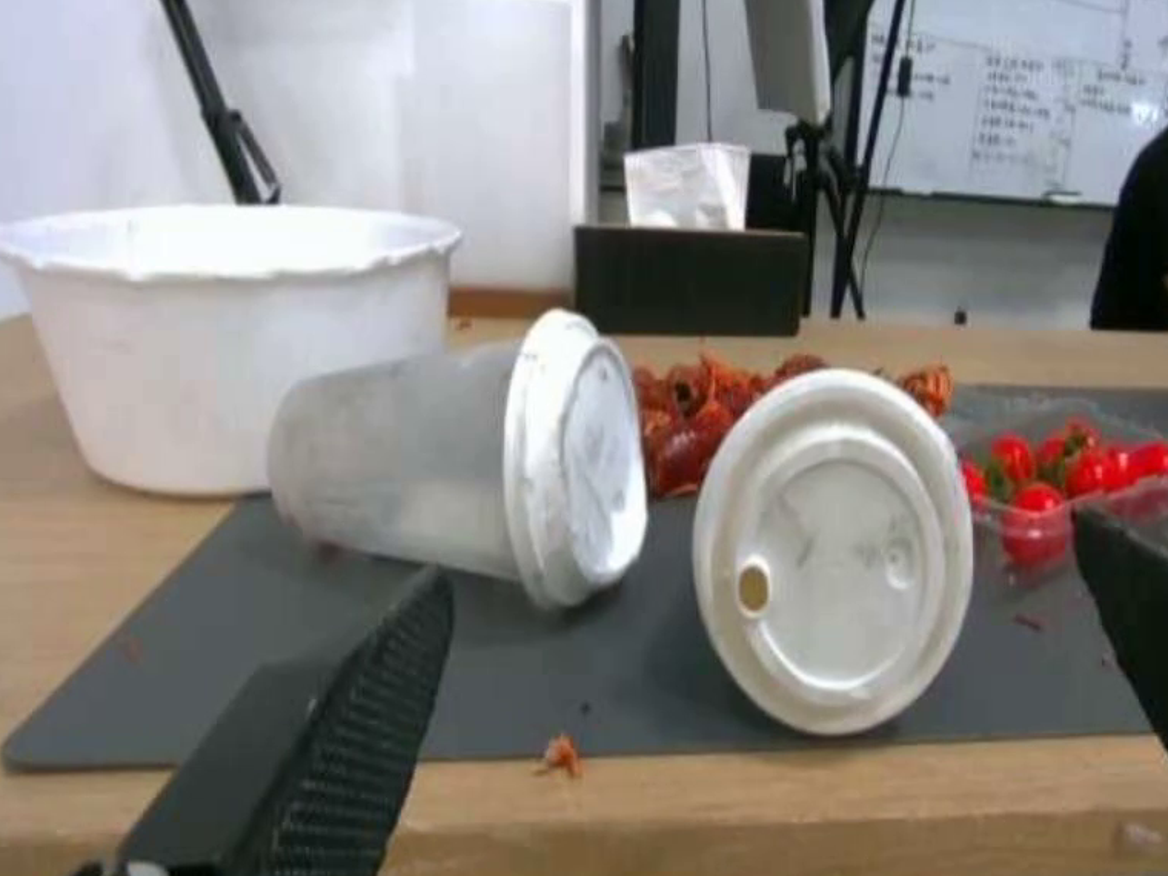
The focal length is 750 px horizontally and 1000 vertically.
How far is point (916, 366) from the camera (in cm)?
69.9
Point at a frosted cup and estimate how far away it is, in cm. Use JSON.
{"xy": [489, 461], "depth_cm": 26.7}
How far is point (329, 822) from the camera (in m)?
0.087
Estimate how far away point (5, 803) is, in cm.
22.2
